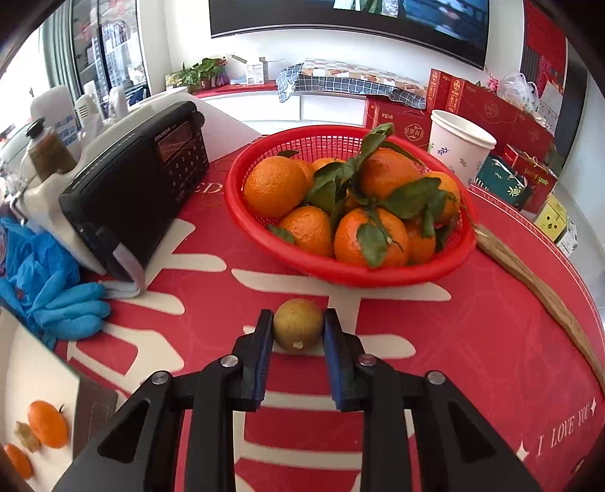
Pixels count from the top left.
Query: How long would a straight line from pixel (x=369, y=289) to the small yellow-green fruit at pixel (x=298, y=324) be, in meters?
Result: Somewhere around 0.061 m.
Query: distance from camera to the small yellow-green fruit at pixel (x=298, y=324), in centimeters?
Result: The depth is 10.3 cm.
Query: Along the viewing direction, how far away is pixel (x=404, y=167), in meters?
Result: Estimated at 0.105 m.
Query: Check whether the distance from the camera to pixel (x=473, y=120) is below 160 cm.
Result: Yes.
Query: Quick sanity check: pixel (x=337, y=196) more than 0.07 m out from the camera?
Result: Yes.
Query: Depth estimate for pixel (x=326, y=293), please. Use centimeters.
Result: 14.1 cm, roughly.
